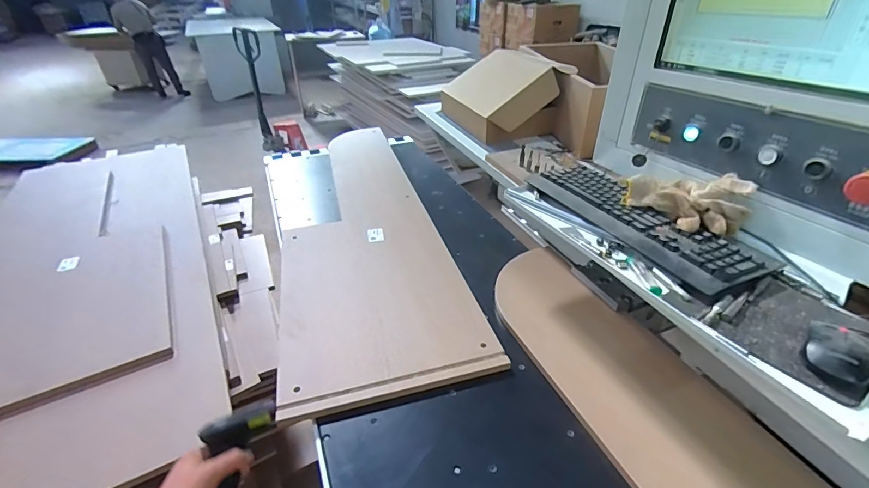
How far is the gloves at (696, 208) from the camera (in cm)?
71.8
